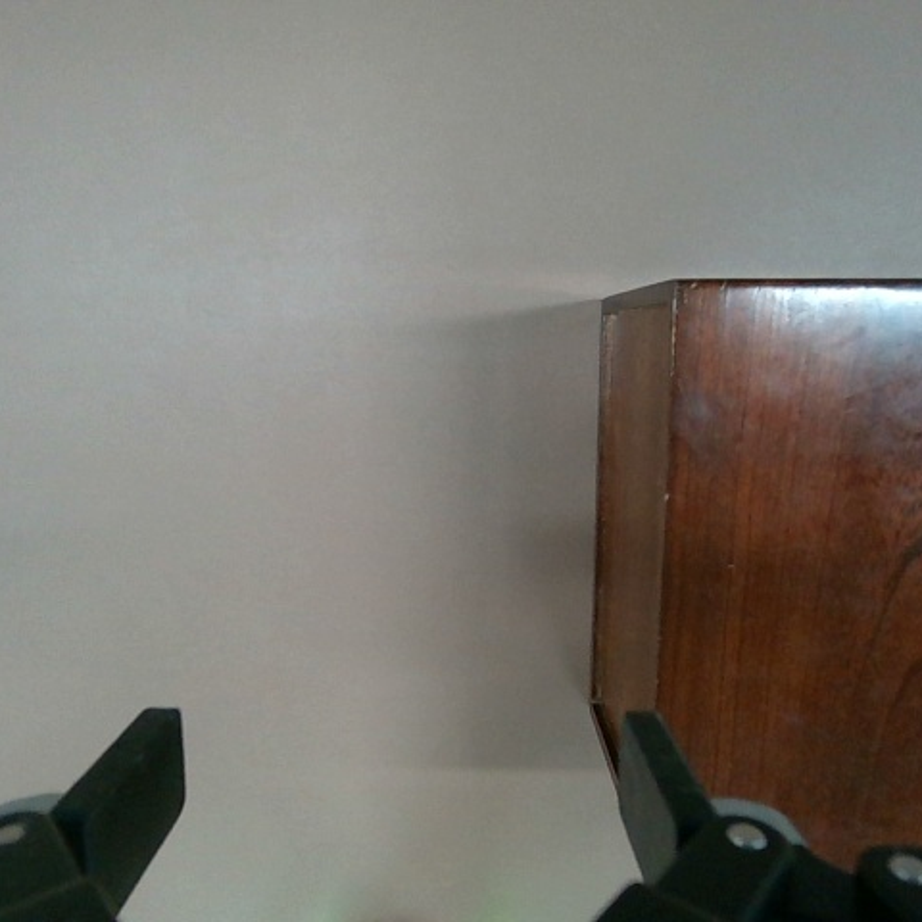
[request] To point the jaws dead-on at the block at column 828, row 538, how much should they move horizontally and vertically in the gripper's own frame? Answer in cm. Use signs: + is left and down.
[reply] (-21.5, -0.4)
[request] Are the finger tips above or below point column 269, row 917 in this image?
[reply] above
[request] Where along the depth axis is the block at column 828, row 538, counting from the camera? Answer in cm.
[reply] 39.9
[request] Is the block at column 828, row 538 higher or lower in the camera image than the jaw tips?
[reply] higher
